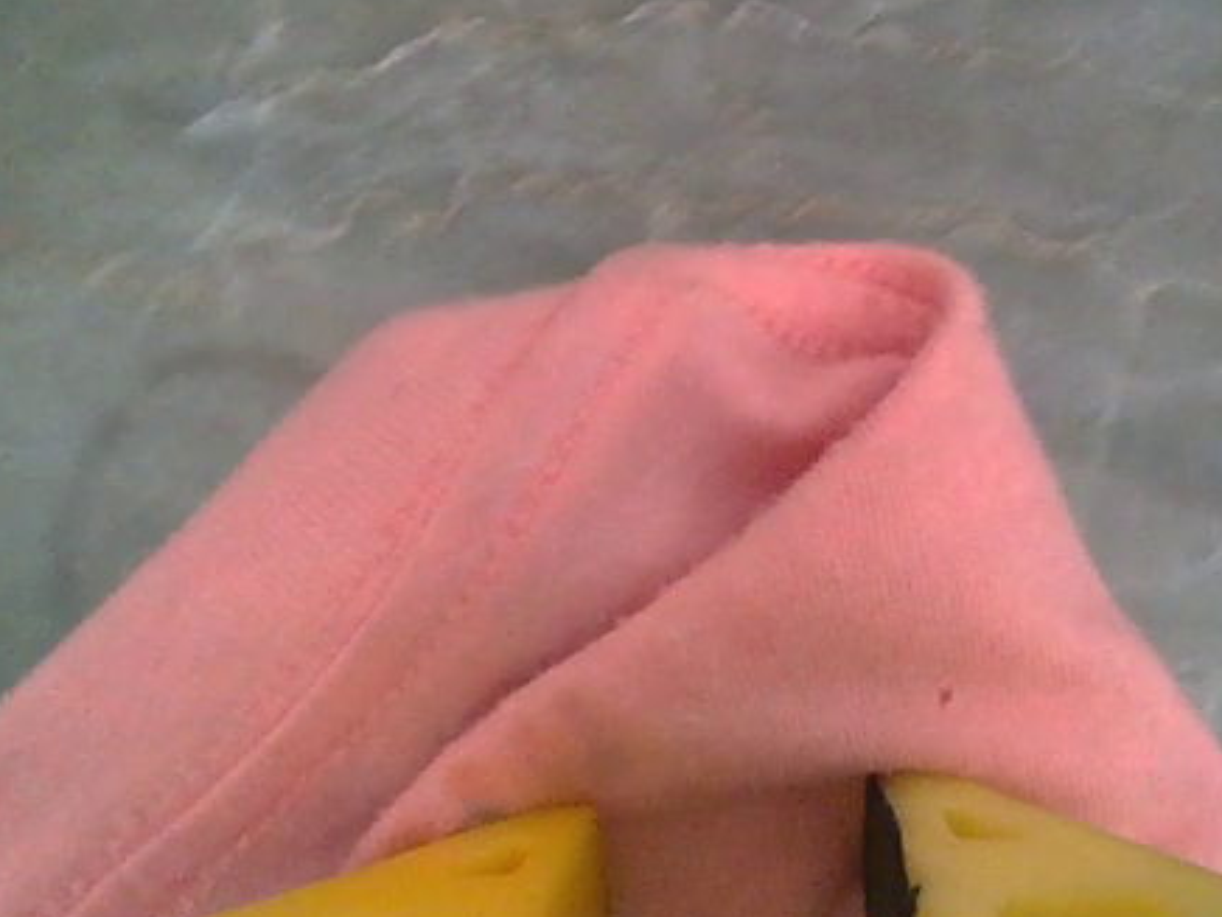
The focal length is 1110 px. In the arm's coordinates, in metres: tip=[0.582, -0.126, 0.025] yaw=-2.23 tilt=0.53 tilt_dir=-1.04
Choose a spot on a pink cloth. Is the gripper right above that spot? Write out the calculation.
Pink cloth: pixel (685, 542)
Where the gripper would land: (731, 829)
Gap right in the picture ≈ -0.004 m
Gap up in the picture ≈ 0.025 m
Picture right, in the arm's axes = (cos(yaw), sin(yaw)) = (cos(-2.23), sin(-2.23)) = (-0.612, -0.790)
Picture up, in the arm's axes = (-sin(yaw), cos(yaw)) = (0.790, -0.612)
Move = gap right * picture right + gap up * picture up = -0.004 * (-0.612, -0.790) + 0.025 * (0.790, -0.612) = (0.022, -0.012) m
Target = tip + move = (0.582, -0.126) + (0.022, -0.012) = (0.604, -0.138) m
Distance to move = sqrt(0.022^2 + (-0.012)^2) = 0.025 m
Lined up (within 0.02 m)? 0.025 >= 0.02, so no
